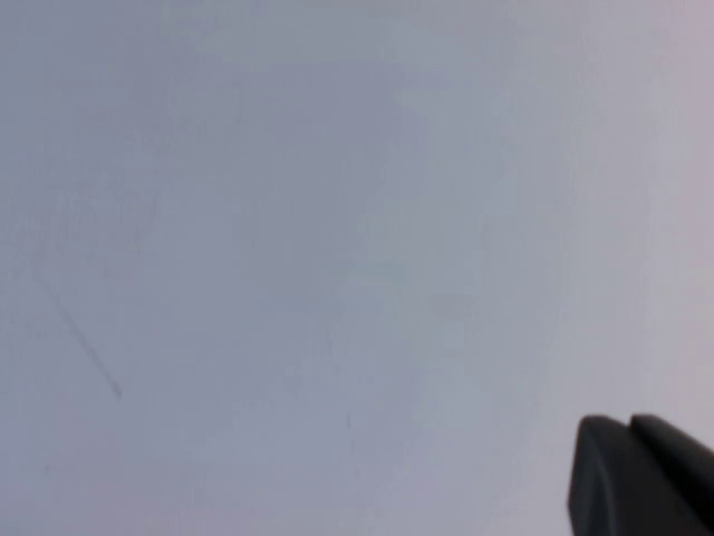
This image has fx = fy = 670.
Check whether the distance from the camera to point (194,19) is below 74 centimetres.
Yes

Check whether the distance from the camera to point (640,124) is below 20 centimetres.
No

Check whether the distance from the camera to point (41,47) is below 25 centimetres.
No

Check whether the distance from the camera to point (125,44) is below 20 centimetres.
No

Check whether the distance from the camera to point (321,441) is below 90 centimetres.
Yes

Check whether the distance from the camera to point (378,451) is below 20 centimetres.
No

